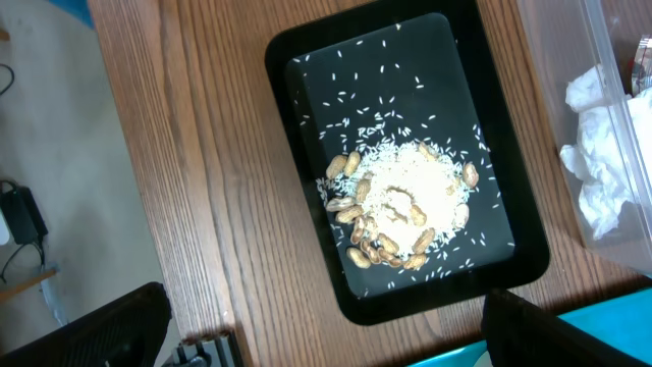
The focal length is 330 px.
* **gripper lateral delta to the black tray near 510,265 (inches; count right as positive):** +6.9
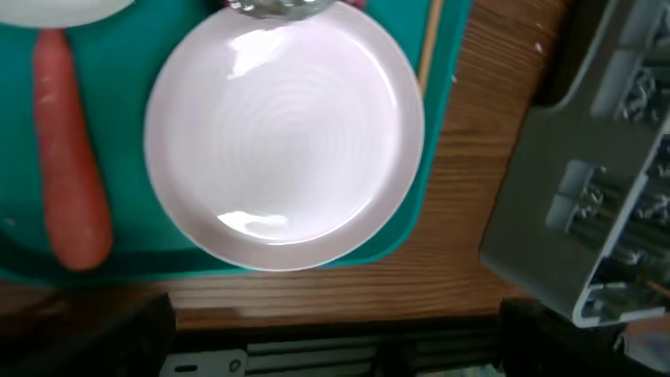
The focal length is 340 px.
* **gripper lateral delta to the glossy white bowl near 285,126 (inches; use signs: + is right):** -1.4
